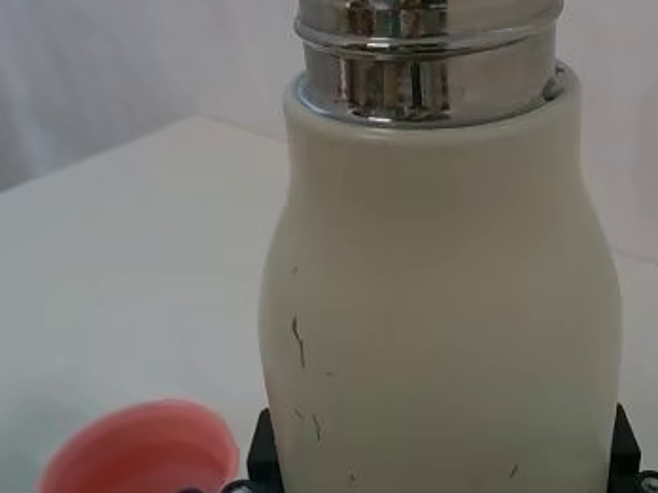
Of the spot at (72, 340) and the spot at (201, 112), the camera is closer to the spot at (72, 340).
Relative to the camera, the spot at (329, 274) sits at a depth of 11.8 centimetres.
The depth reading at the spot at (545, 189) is 11.1 centimetres.
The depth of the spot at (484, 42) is 10.0 centimetres.
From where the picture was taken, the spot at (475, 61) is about 10.1 centimetres away.
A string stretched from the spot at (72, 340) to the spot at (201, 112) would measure 32.8 centimetres.
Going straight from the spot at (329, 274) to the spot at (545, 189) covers 3.6 centimetres.
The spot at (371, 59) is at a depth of 10.3 centimetres.
